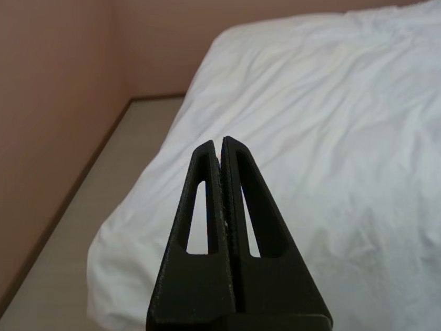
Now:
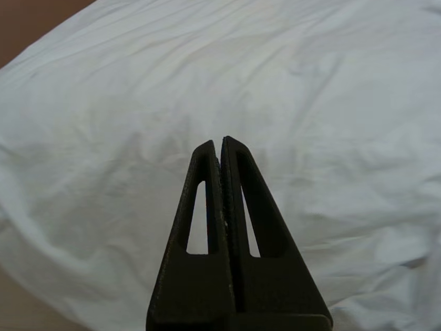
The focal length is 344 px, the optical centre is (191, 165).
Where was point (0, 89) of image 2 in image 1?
[158, 197]
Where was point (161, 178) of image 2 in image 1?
[348, 272]
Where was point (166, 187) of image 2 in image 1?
[354, 281]
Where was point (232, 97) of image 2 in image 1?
[403, 186]
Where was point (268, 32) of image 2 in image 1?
[388, 120]
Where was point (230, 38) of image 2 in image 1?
[357, 128]
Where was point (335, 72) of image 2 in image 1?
out of view
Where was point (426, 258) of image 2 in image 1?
out of view
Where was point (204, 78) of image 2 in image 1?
[367, 170]
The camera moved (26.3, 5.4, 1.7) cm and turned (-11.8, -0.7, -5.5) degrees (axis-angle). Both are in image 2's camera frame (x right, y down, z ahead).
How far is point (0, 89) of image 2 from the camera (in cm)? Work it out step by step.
In image 1: (158, 197)
Lens distortion: small
With the camera's turn undone = (158, 197) rotated by (11.8, 0.7, 5.5) degrees = (163, 123)
Disparity in x = 163 - 0 = 163 px
Pixels from centre = 163 - 191 = -28 px
Depth = (focal length * move right - pixels from centre * move ahead) / disparity = (344 * 26.3 - (-28) * 1.7) / 163 = (9047.2 - (-47.6)) / 163 = 9094.8 / 163 = 55.8 cm
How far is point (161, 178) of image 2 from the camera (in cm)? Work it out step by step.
In image 1: (348, 272)
Lens distortion: small
With the camera's turn undone = (348, 272) rotated by (11.8, 0.7, 5.5) degrees = (339, 212)
Disparity in x = 339 - 161 = 178 px
Pixels from centre = 339 - 191 = 148 px
Depth = (focal length * move right - pixels from centre * move ahead) / disparity = (344 * 26.3 - 148 * 1.7) / 178 = (9047.2 - 251.6) / 178 = 8795.6 / 178 = 49.4 cm
